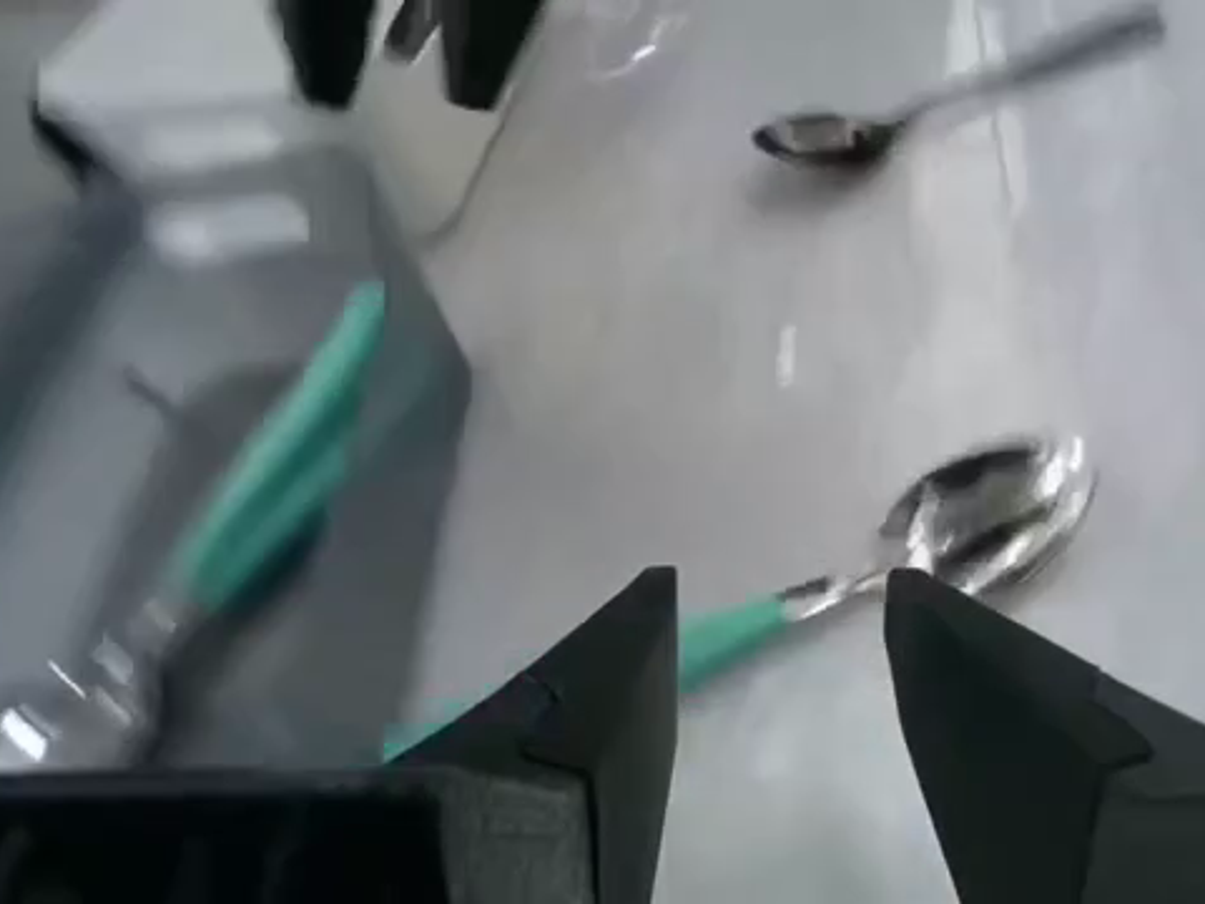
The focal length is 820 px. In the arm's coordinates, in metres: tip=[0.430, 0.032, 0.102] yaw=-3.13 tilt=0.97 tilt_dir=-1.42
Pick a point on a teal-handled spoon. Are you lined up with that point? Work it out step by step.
Teal-handled spoon: at (957, 531)
Where the gripper would land, going straight down: (843, 784)
Error right in the image ~ 0.037 m
Error up in the image ~ 0.062 m
Image right, in the arm's axes = (cos(yaw), sin(yaw)) = (cos(-3.13), sin(-3.13)) = (-1.000, -0.012)
Image up, in the arm's axes = (-sin(yaw), cos(yaw)) = (0.012, -1.000)
Move = error right * image right + error up * image up = 0.037 * (-1.000, -0.012) + 0.062 * (0.012, -1.000) = (-0.036, -0.062) m
New position = tip + move = (0.430, 0.032) + (-0.036, -0.062) = (0.394, -0.030) m
Length of the move = sqrt((-0.036)**2 + (-0.062)**2) = 0.072 m
Lined up (within 0.02 m)? 0.072 >= 0.02, so no
